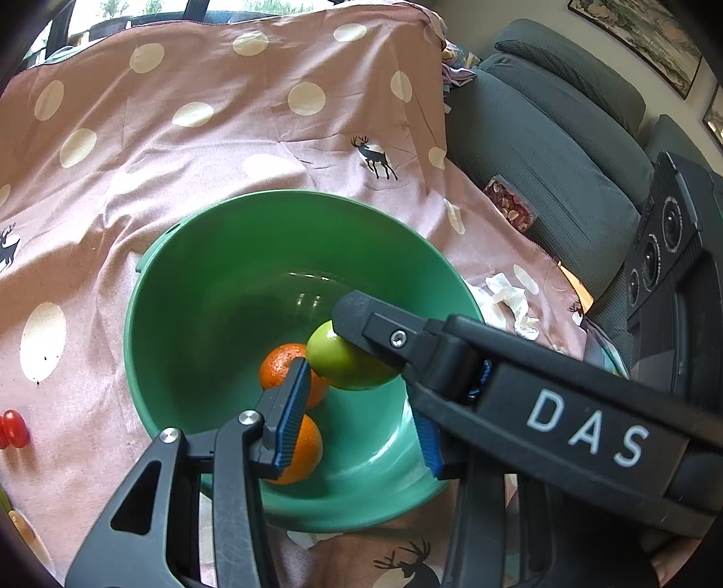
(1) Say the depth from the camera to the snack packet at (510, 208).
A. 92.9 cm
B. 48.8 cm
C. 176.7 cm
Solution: B
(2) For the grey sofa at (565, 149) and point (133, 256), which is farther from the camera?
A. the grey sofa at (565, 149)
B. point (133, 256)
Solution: A
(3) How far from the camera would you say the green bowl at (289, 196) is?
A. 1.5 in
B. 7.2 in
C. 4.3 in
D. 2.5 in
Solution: B
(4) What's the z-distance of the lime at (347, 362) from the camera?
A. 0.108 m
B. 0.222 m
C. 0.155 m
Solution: A
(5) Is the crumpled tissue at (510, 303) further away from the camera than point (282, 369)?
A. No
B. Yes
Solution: B
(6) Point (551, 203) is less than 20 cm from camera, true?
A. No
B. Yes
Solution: A
